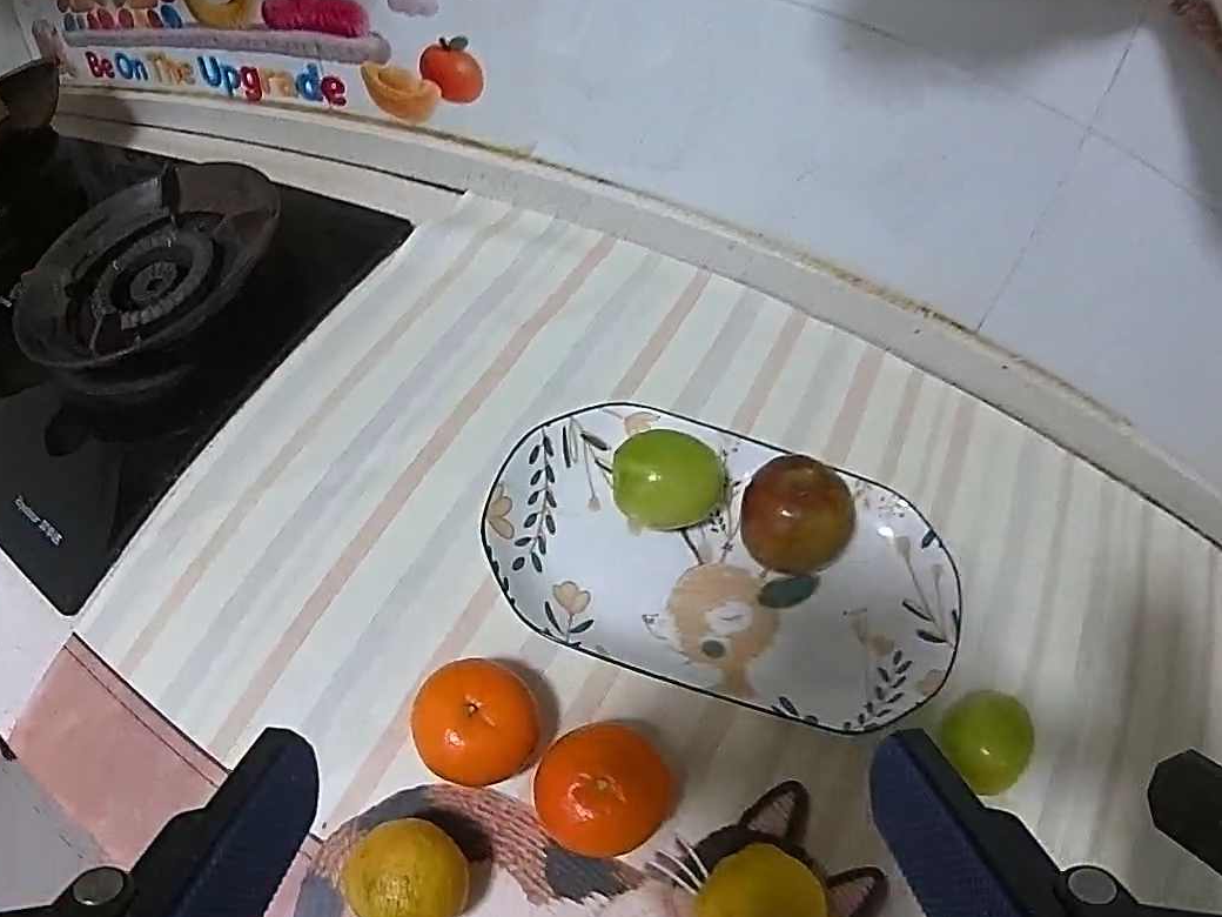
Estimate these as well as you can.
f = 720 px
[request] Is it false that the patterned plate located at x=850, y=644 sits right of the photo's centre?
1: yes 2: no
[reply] 2
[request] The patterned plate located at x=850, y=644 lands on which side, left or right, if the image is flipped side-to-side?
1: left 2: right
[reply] 1
